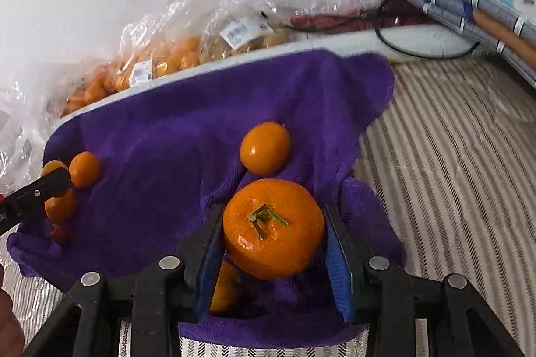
Report the depth value at the oval orange fruit at pixel (272, 219). A rough figure will do. Answer: 4 inches
Quick one: is the oval orange fruit at pixel (272, 219) under 2 inches wide? (yes/no) Answer: Yes
